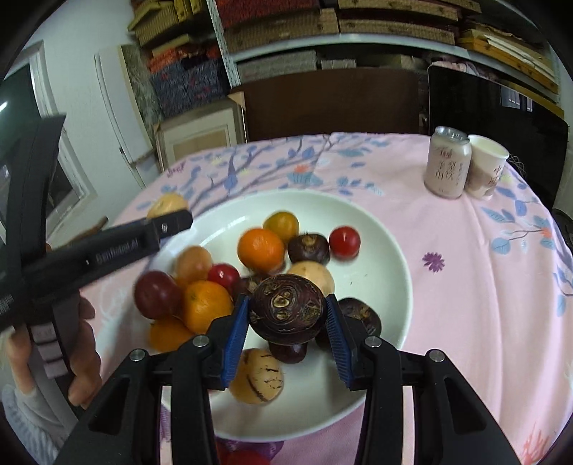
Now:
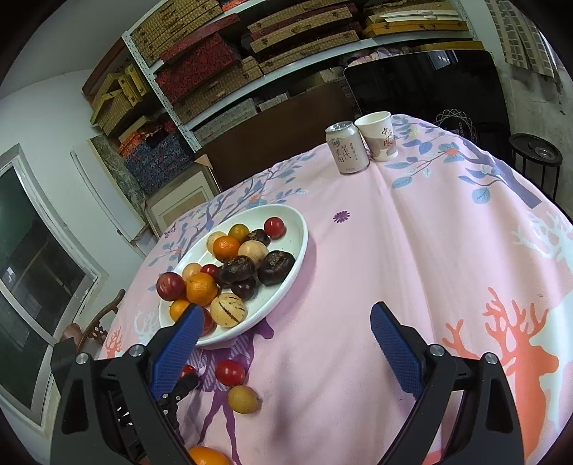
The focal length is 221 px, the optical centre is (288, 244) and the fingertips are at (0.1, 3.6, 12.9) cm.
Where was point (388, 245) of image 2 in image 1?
[483, 336]
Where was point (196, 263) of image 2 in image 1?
[203, 249]
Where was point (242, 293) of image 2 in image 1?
[286, 357]
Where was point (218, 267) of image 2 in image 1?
[241, 278]
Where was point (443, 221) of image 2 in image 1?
[533, 328]
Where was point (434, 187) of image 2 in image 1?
[530, 273]
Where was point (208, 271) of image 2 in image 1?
[222, 279]
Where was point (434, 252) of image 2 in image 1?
[519, 365]
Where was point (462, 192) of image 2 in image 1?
[552, 295]
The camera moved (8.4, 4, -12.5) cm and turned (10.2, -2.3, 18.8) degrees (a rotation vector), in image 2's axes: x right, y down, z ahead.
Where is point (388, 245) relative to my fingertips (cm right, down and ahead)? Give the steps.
Match in image 1: (483, 336)
Lens distortion: too large to triangulate
Estimated depth ≈ 22.8 cm
Right of the camera ≈ 11.1 cm
Down from the camera ≈ 0.1 cm
From the fingertips = (right, down, depth) - fingertips = (11.1, 0.1, 22.8) - (0.1, 3.6, 12.9) = (11.0, -3.5, 9.9) cm
Between the fingers? no
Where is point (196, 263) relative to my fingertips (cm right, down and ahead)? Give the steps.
Match in image 1: (203, 249)
Lens distortion: small
Corrected for the turn = (203, 249) rotated by (-10.2, 2.3, -18.8) degrees = (223, 314)
Parallax in y = 314 - 263 = 51 px
Pixels from centre = 314 - 244 = 70 px
Depth = (focal length · move down - pixels from centre · move ahead) / parallax = (221 · 4 - 70 · (-12.5)) / 51 = (884 - (-875)) / 51 = 1759 / 51 = 34.5 cm
Right of the camera ≈ -15.3 cm
Down from the camera ≈ 3.2 cm
From the fingertips = (right, down, depth) - fingertips = (-15.3, 3.2, 34.5) - (0.1, 3.6, 12.9) = (-15.4, -0.4, 21.6) cm
Between the fingers? no
